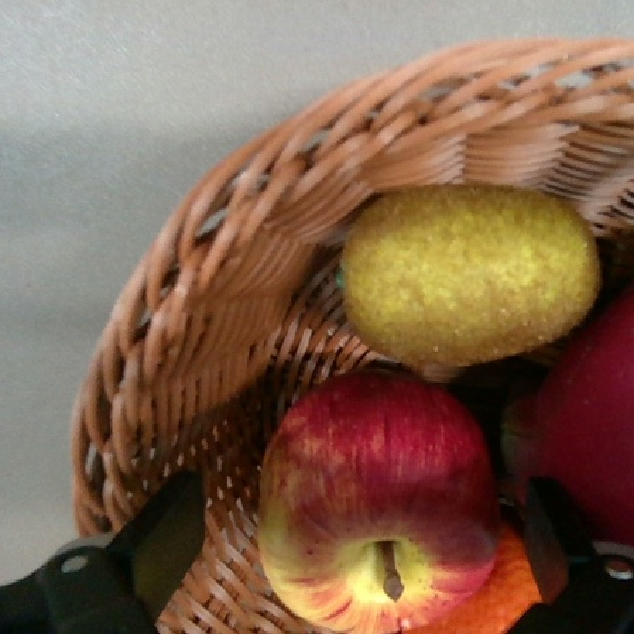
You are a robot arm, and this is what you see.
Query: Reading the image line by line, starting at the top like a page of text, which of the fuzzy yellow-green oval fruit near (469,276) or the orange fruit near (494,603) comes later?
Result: the orange fruit
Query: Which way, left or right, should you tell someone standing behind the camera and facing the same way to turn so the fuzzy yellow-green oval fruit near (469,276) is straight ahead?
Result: right
